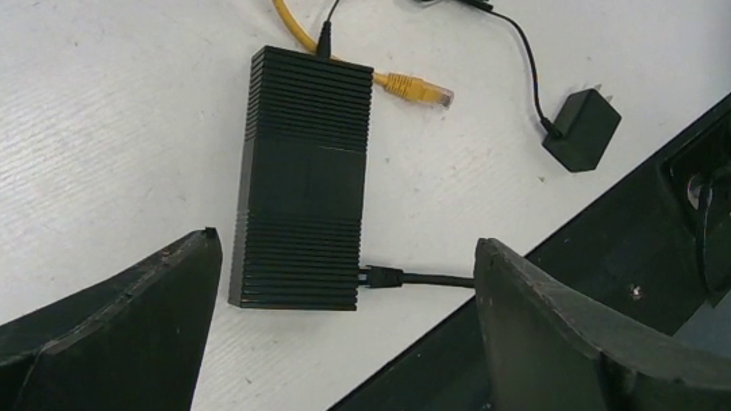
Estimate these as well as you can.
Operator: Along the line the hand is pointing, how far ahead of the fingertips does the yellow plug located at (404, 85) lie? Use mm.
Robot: 196 millimeters forward.
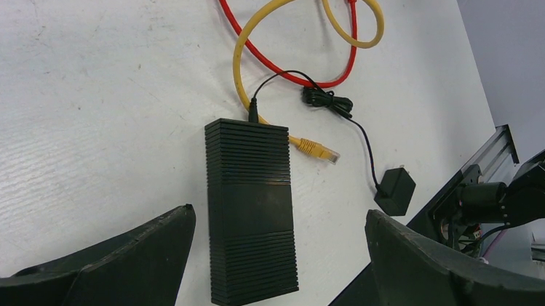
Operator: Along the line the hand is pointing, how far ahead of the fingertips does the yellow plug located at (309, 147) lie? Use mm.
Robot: 138 millimeters forward.
